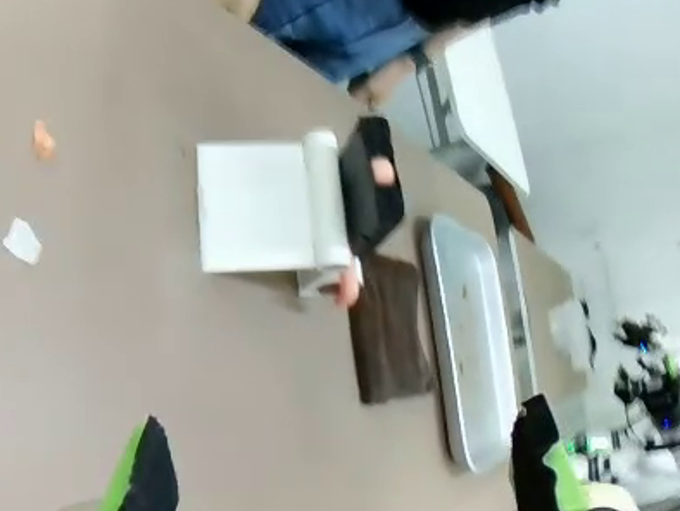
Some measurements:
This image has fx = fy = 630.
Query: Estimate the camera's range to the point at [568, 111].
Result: About 11.9 feet
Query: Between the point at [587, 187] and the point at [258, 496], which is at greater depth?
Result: The point at [587, 187]
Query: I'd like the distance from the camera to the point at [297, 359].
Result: About 1.8 feet
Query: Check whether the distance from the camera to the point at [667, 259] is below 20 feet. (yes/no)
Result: Yes
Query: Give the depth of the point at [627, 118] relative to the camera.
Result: About 12.0 feet
